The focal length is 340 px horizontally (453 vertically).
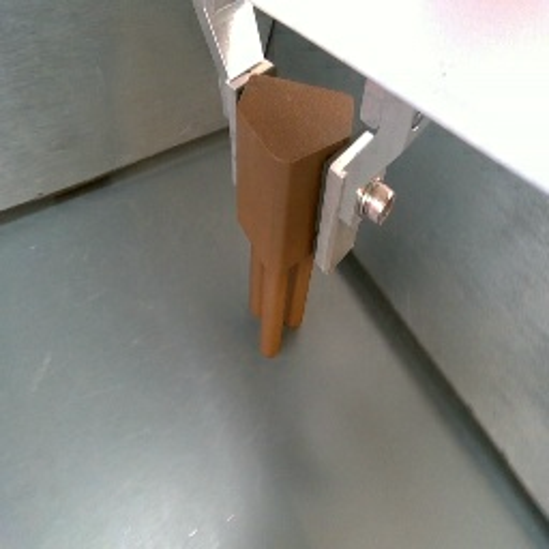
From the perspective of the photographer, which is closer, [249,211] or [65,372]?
[249,211]

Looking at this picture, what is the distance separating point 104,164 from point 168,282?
0.085 m

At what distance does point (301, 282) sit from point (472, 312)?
3.45 inches

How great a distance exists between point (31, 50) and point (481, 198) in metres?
0.269

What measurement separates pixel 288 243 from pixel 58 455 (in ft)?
0.417

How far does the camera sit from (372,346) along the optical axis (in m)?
0.191

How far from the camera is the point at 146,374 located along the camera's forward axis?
0.568 ft

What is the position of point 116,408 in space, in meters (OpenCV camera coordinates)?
(-0.074, 0.048, 0.164)

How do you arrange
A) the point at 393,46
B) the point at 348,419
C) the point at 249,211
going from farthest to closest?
the point at 348,419 > the point at 249,211 > the point at 393,46

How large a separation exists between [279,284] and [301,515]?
7.8 cm

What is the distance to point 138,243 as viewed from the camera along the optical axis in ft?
0.701

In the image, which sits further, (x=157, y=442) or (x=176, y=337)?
(x=176, y=337)

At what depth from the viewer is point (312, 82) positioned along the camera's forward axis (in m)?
0.244

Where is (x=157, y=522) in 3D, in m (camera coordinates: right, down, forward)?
(-0.047, 0.079, 0.142)

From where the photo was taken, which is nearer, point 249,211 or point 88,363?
point 249,211

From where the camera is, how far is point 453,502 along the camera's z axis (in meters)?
0.155

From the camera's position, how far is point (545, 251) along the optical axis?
0.510ft

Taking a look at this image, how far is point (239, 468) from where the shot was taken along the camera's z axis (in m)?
0.155

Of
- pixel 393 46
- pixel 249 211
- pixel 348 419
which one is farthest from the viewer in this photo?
pixel 348 419

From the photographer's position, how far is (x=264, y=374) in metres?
0.178

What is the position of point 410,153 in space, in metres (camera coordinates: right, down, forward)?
(0.084, -0.054, 0.196)

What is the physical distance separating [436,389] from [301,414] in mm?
76

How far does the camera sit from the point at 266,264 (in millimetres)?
141
